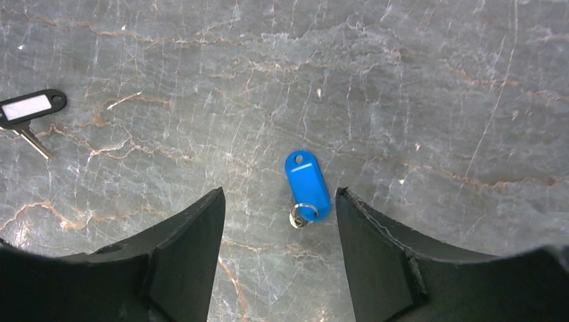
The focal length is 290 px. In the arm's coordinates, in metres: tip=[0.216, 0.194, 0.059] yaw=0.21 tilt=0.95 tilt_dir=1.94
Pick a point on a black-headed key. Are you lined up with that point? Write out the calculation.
Black-headed key: at (34, 105)
Spot straight below the gripper: (294, 190)
Error right in the picture ≈ -0.209 m
Error up in the picture ≈ 0.065 m
Picture right, in the arm's axes = (cos(yaw), sin(yaw)) = (cos(0.21), sin(0.21)) = (0.978, 0.208)
Picture up, in the arm's axes = (-sin(yaw), cos(yaw)) = (-0.208, 0.978)
Move = error right × picture right + error up × picture up = -0.209 × (0.978, 0.208) + 0.065 × (-0.208, 0.978) = (-0.218, 0.020) m
New position = tip + move = (0.216, 0.194) + (-0.218, 0.020) = (-0.002, 0.214) m
Distance to move = √((-0.218)² + 0.020²) = 0.219 m
Lined up (within 0.02 m)? 0.219 ≥ 0.02, so no
